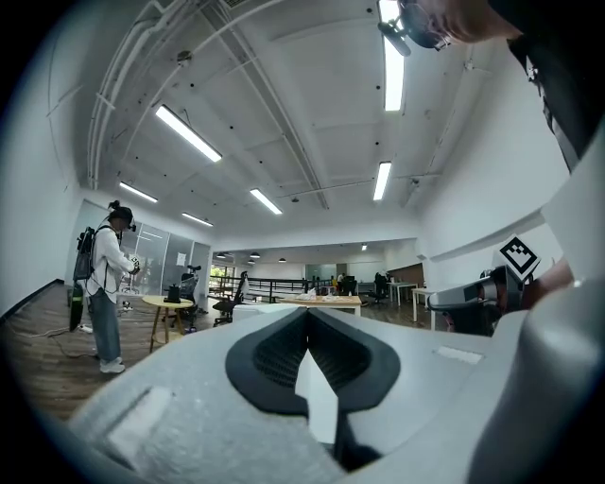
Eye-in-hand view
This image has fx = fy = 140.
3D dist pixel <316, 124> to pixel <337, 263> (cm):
484
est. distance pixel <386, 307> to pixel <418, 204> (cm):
330
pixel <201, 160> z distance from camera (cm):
269
